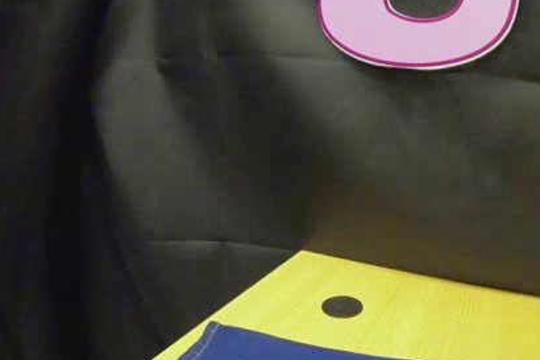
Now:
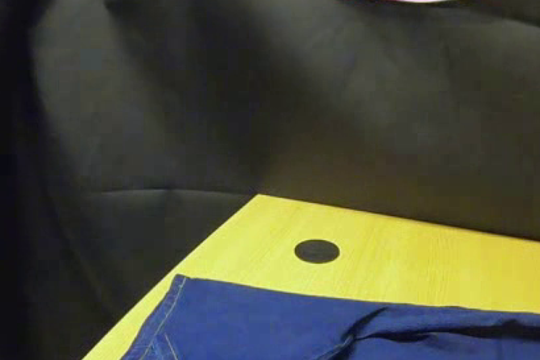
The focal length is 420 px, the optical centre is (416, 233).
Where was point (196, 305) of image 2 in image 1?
[221, 348]
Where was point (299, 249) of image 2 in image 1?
[326, 304]
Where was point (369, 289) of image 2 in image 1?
[381, 345]
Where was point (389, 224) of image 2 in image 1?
[417, 284]
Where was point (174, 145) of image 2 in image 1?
[225, 202]
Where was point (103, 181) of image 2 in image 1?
[164, 229]
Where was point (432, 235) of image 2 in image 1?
[458, 294]
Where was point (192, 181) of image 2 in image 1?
[243, 235]
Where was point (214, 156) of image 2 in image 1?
[260, 213]
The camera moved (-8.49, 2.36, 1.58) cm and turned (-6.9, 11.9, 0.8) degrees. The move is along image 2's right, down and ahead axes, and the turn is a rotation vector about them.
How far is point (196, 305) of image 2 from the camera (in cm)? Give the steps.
Match in image 1: (221, 348)
Lens distortion: too large to triangulate
Estimated depth ≈ 37.5 cm
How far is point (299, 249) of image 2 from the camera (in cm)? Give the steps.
Match in image 1: (326, 304)
Lens distortion: too large to triangulate
Estimated depth ≈ 50.5 cm
